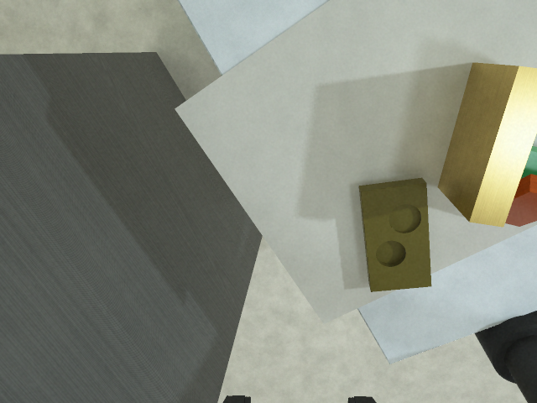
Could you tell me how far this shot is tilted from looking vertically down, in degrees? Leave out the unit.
21
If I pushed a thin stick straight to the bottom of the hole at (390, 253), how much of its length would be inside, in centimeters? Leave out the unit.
0.9
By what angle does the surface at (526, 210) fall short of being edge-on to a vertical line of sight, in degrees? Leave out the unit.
37
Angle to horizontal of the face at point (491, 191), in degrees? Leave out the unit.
0
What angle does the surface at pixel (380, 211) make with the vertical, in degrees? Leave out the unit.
90
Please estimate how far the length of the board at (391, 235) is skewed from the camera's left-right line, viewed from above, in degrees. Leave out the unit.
80
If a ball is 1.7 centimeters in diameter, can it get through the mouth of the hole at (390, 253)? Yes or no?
Yes.
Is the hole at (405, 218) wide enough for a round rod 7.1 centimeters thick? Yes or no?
No.
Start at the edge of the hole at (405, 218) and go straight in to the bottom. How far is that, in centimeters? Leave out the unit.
0.5
